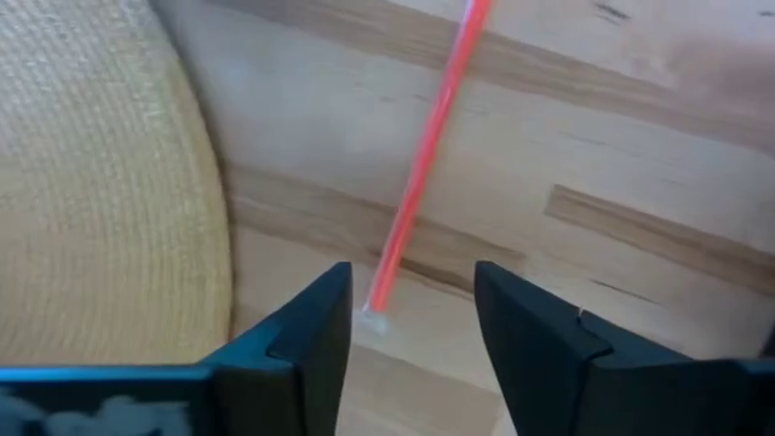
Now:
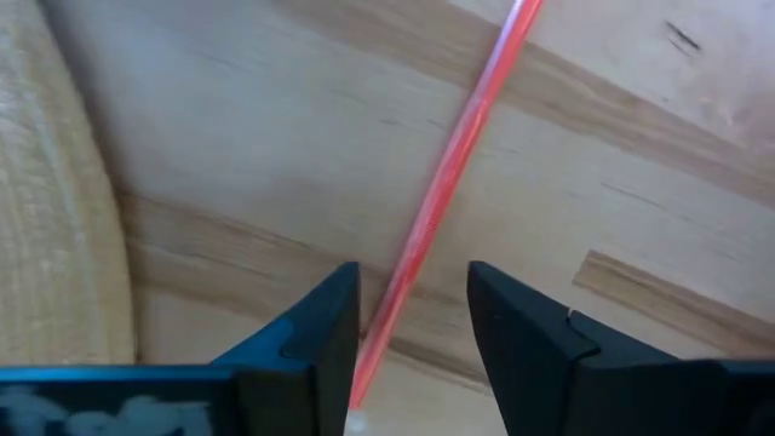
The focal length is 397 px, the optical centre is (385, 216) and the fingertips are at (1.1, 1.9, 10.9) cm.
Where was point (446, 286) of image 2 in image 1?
[441, 218]
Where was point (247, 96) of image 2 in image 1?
[295, 91]
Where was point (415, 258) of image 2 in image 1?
[413, 200]
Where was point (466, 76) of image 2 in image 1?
[439, 62]
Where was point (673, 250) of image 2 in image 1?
[628, 180]
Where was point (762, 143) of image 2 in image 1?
[696, 86]
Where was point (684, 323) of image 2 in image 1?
[648, 244]
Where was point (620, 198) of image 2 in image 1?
[574, 141]
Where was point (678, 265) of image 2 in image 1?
[635, 193]
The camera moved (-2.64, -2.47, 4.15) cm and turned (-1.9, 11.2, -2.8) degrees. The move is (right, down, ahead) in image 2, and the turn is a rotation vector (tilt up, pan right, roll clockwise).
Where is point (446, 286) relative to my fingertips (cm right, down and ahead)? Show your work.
Match in image 1: (441, 218)
Lens distortion: small
With the camera's turn undone = (441, 218) rotated by (1.9, -11.2, 2.8) degrees = (363, 206)
Parallax in x = 363 − 446 = -83 px
Pixels from centre = 363 − 385 = -22 px
Depth = (focal length × move right − pixels from centre × move ahead) ÷ parallax = (397 × (-2.64) − (-22) × 4.15) ÷ (-83) = (-1048.08 − (-91.3)) ÷ (-83) = -956.78 ÷ (-83) = 11.5 cm
Right of the camera = (x − centre x) × depth ÷ focal length = (446 − 385) × 11.5 ÷ 397 = 1.8 cm
Down from the camera = (y − centre y) × depth ÷ focal length = (286 − 216) × 11.5 ÷ 397 = 2.0 cm
Offset = (right, down, depth) − fingertips = (1.8, 2.0, 11.5) − (1.1, 1.9, 10.9) = (0.7, 0.1, 0.6) cm
Between the fingers? maybe
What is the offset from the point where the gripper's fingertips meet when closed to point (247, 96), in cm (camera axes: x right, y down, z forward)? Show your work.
Match in image 1: (295, 91)
Lens distortion: small
With the camera's turn undone = (295, 91) rotated by (1.9, -11.2, 2.8) degrees = (214, 61)
Parallax in y = 61 − 96 = -35 px
Pixels from centre = 61 − 216 = -155 px
Depth = (focal length × move down − pixels from centre × move ahead) ÷ parallax = (397 × (-2.47) − (-155) × 4.15) ÷ (-35) = (-980.59 − (-643.25)) ÷ (-35) = -337.34 ÷ (-35) = 9.6 cm
Right of the camera = (x − centre x) × depth ÷ focal length = (247 − 385) × 9.6 ÷ 397 = -3.3 cm
Down from the camera = (y − centre y) × depth ÷ focal length = (96 − 216) × 9.6 ÷ 397 = -2.9 cm
Offset = (right, down, depth) − fingertips = (-3.3, -2.9, 9.6) − (1.1, 1.9, 10.9) = (-4.4, -4.8, -1.3) cm
Between the fingers? no
